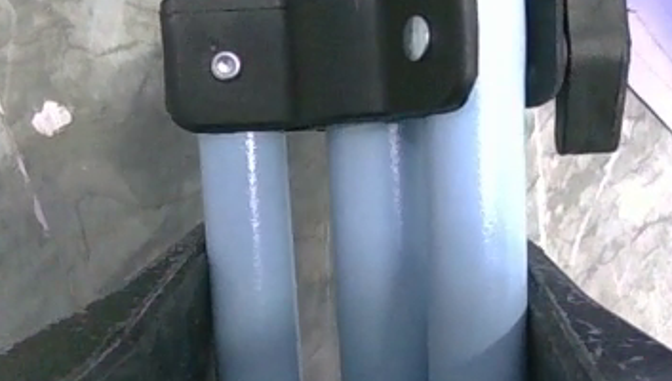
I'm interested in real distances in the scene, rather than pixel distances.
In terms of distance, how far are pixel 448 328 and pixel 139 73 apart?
0.305ft

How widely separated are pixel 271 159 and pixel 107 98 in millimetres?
59

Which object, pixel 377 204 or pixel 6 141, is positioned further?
pixel 6 141

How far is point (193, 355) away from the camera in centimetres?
11.5

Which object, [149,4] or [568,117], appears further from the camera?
[149,4]

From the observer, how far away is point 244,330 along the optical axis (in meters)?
0.123

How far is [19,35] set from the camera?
0.520 ft

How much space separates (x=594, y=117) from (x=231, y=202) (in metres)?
0.059

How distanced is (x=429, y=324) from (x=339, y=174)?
25 mm

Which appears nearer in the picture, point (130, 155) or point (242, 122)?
point (242, 122)

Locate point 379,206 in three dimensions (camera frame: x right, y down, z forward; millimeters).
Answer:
(6, 2, 117)

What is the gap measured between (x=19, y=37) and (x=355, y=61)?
0.264 ft

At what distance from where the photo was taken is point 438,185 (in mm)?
109

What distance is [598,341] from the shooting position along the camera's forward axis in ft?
0.300

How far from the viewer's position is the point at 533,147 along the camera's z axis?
0.238m

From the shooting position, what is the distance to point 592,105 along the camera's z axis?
128mm

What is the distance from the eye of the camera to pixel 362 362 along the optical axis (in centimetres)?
11.9

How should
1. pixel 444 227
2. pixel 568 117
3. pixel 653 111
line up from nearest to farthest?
pixel 444 227
pixel 568 117
pixel 653 111

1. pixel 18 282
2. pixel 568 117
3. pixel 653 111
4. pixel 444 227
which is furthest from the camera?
pixel 653 111

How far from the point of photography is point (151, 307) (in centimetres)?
10.5

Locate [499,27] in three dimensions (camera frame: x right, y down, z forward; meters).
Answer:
(0.022, -0.022, 0.106)

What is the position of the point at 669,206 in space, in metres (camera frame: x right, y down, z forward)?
(0.117, 0.006, 0.279)

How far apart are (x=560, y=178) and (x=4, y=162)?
15.7 centimetres
